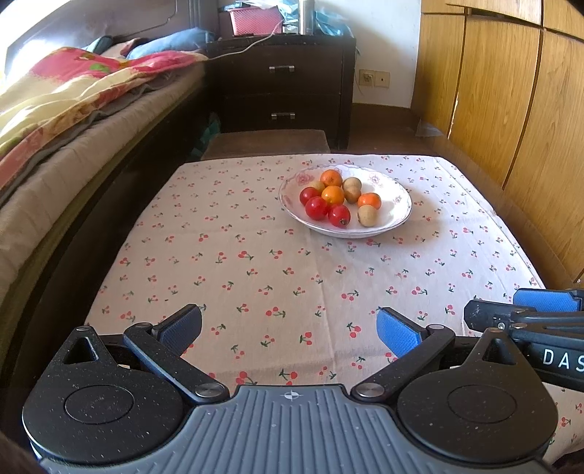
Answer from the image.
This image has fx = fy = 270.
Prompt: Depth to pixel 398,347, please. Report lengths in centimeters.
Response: 11.3

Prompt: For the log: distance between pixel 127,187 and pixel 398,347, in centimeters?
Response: 46.6

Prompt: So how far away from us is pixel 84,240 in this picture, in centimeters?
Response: 28.5

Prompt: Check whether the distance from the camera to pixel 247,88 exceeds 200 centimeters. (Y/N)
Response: N

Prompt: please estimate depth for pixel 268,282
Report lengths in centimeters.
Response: 29.6

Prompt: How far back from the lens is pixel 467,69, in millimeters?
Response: 747

